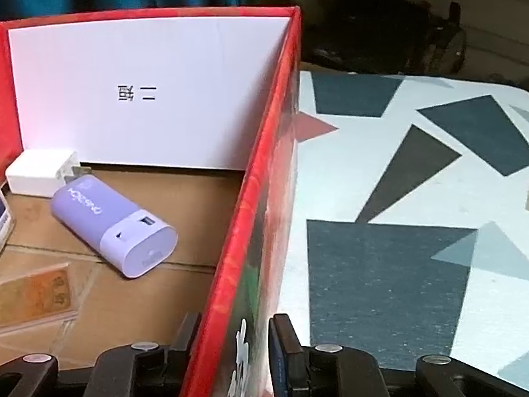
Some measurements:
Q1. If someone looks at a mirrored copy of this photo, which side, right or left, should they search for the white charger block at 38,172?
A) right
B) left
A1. A

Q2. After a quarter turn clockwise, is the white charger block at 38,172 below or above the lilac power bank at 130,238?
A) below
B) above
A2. B

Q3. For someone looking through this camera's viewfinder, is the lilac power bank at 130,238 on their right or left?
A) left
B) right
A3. A

